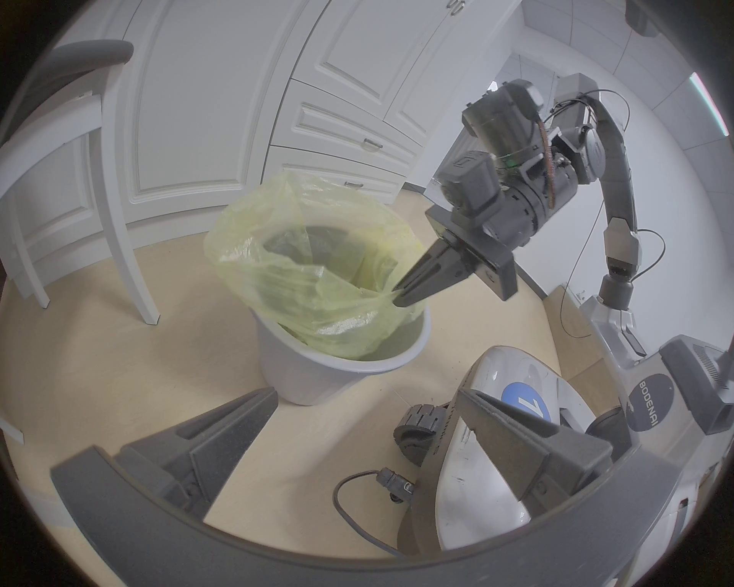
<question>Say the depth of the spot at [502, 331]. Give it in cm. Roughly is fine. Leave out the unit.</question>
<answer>86</answer>
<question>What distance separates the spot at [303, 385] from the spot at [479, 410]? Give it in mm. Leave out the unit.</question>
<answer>205</answer>
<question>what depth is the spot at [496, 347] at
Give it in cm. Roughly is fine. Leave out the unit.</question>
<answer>30</answer>
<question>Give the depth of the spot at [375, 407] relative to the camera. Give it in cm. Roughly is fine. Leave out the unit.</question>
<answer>37</answer>
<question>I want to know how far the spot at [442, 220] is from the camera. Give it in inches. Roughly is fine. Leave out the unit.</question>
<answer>7</answer>
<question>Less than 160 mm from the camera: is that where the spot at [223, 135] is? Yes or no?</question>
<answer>No.</answer>
